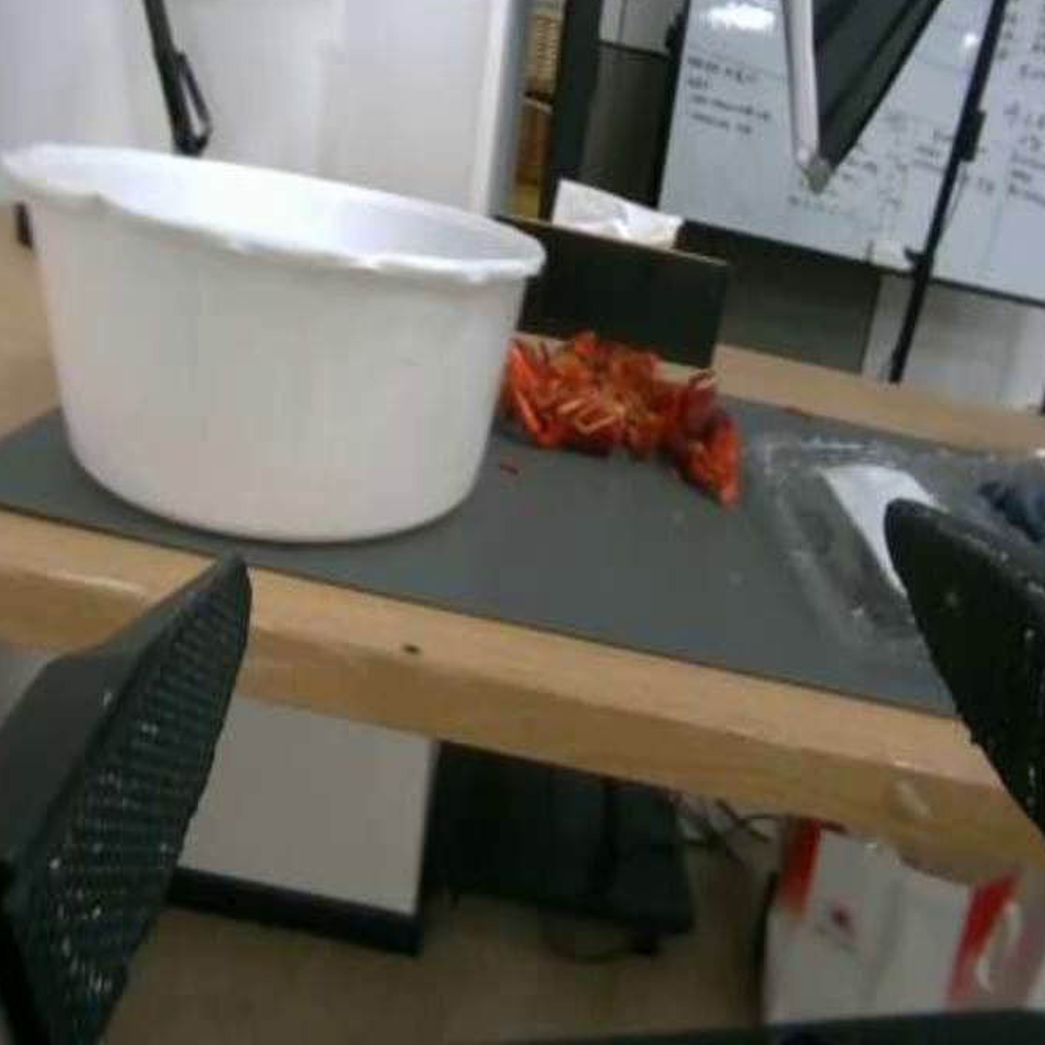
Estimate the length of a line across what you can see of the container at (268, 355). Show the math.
True size ≈ 17.5 cm
Endpoints: (48, 311), (493, 400)
Apparent size = √((493 − 48)² + (400 − 311)²) = 454 px
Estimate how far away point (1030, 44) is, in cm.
232.9
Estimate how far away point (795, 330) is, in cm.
279.5
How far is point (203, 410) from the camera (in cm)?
26.9
